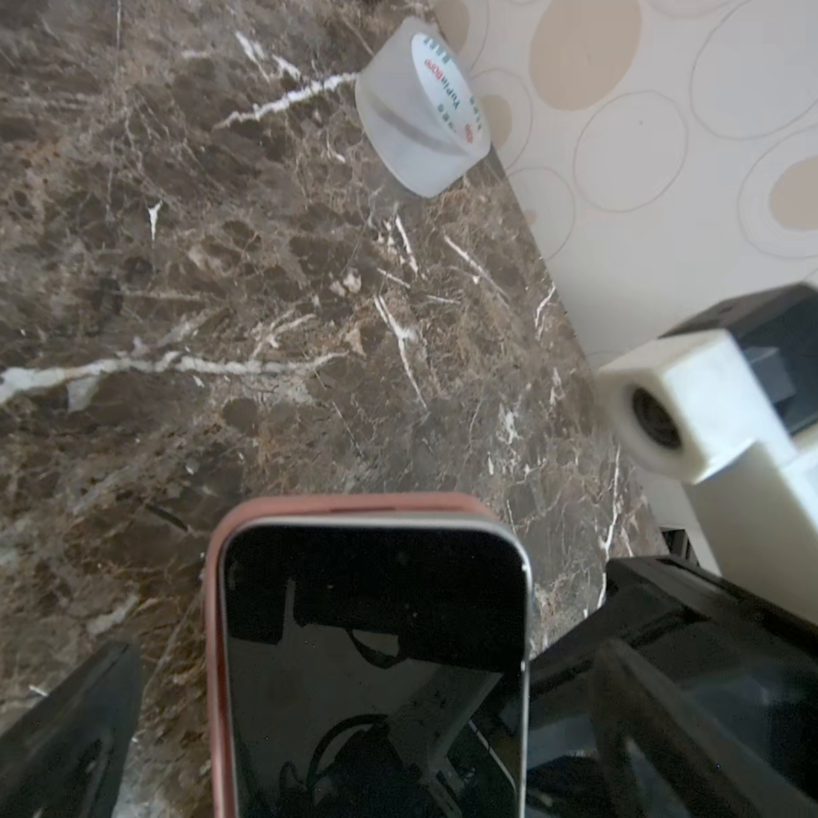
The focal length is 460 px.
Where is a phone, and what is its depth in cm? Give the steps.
Position in the image: (417, 574)
Edges: (207, 655), (527, 655)
Apparent span = 527 - 207 = 320 px
Real span: about 7.0 cm
Depth = focal length * real span / apparent span = 460 * 7.0 / 320 = 10.1 cm
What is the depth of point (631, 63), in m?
0.449
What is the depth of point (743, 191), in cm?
43.2
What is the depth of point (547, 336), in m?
0.433
